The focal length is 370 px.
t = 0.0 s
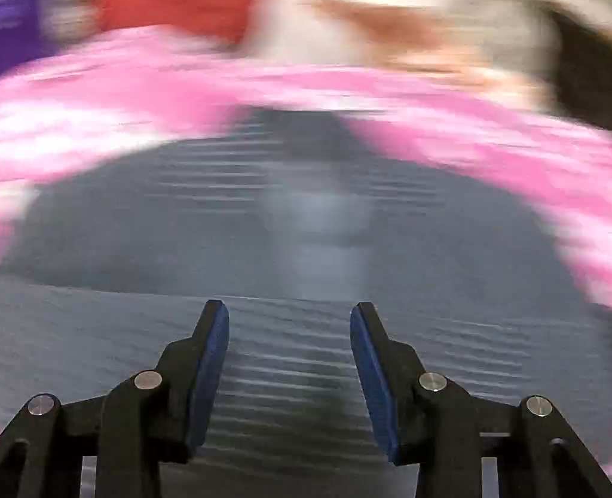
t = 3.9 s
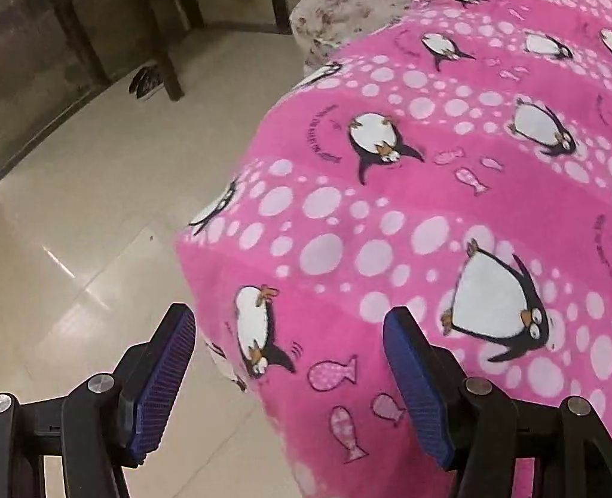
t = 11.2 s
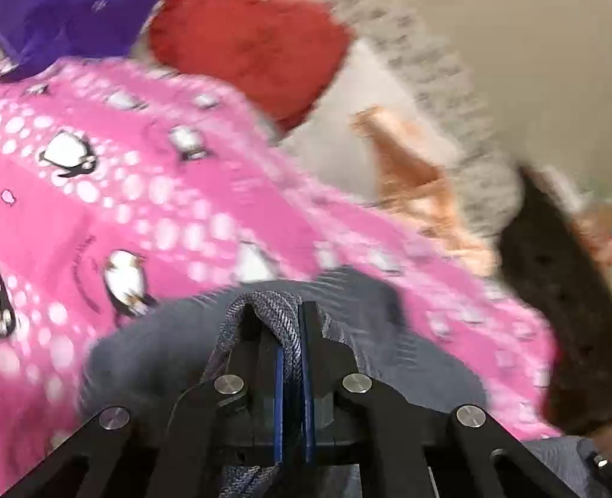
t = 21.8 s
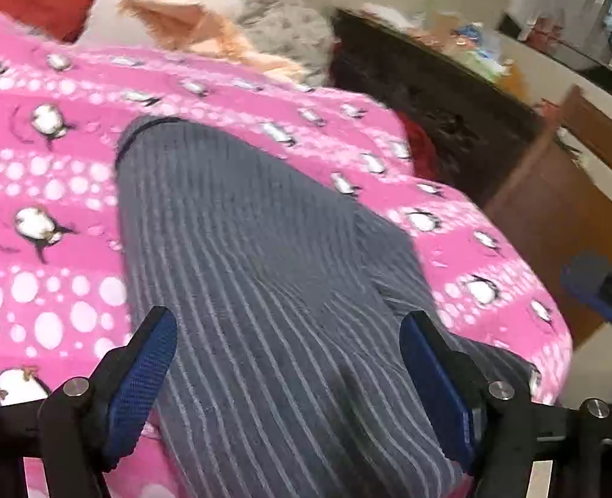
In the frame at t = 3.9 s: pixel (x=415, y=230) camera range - 17.2 cm
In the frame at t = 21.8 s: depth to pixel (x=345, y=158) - 54.0 cm
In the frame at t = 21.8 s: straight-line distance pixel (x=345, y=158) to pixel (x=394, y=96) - 69.4 cm
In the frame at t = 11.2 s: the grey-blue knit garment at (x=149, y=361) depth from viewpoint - 20.4 cm
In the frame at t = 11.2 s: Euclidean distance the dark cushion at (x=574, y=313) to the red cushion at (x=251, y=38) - 114.4 cm
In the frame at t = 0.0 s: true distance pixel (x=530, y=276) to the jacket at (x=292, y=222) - 18.9 cm
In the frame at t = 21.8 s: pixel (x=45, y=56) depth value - 33.1 cm
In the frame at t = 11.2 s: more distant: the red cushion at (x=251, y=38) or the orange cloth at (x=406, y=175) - The orange cloth
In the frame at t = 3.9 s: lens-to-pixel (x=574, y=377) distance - 12.1 cm
